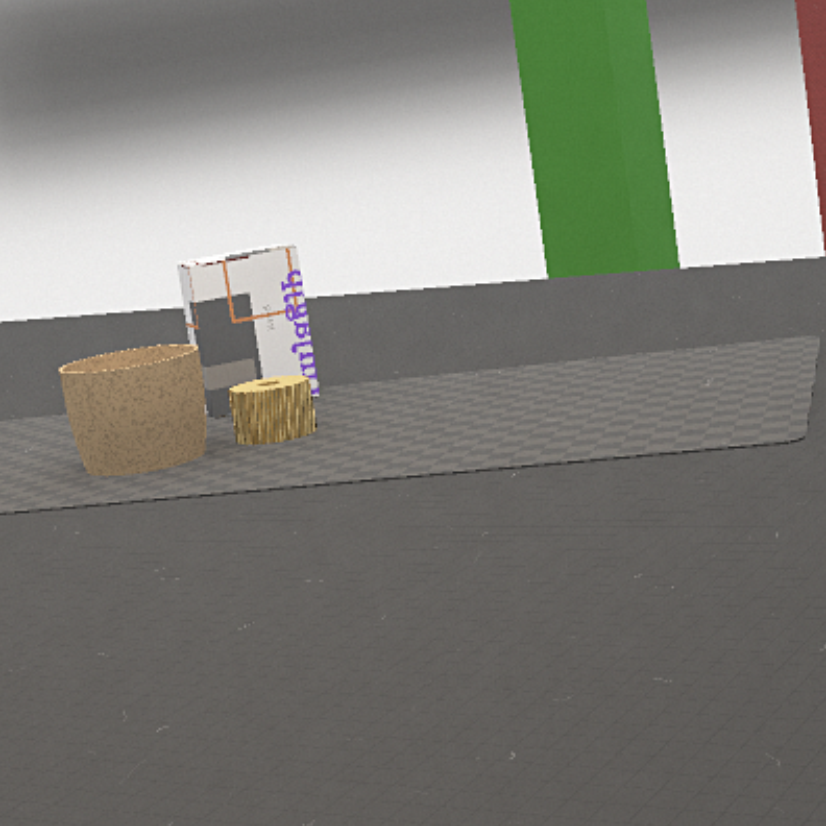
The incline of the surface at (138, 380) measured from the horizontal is 89 deg.
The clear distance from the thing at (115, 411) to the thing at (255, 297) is 0.055 m.
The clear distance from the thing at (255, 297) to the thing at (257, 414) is 0.055 m.
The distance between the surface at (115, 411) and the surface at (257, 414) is 0.064 m.
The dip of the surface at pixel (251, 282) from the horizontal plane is 90 deg.
